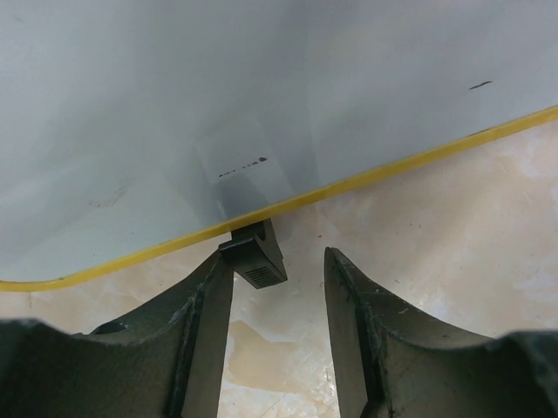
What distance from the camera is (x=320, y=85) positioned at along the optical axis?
0.09 metres

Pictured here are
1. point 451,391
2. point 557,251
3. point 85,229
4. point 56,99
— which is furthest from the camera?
point 557,251

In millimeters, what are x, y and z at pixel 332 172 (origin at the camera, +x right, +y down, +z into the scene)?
(18, -12, 123)

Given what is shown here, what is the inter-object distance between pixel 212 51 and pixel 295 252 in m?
0.10

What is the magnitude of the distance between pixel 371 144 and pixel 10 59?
93 mm

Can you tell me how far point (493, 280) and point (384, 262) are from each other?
46 millimetres

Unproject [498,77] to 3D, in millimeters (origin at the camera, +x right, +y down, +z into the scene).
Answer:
(61, -36, 104)

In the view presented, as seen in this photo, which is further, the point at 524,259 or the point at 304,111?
the point at 524,259

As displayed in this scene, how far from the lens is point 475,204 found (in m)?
0.15

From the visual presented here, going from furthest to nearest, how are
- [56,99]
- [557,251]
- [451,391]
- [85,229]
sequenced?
1. [557,251]
2. [85,229]
3. [56,99]
4. [451,391]

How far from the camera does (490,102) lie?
0.11 metres

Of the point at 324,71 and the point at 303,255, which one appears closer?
the point at 324,71

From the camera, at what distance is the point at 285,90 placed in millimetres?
93

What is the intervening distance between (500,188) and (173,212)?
129 mm

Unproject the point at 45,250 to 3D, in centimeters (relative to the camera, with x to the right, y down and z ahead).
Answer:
(-7.8, 1.4, 12.5)

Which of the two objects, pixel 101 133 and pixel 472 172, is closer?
pixel 101 133

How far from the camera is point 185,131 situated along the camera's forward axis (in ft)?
0.32

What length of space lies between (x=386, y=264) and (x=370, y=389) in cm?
8.9

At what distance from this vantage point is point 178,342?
0.07m

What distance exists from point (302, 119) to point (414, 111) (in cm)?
3.4

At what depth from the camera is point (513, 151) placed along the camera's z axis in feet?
0.50

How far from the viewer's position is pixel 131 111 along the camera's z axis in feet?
0.29

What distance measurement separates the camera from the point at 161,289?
0.17 m
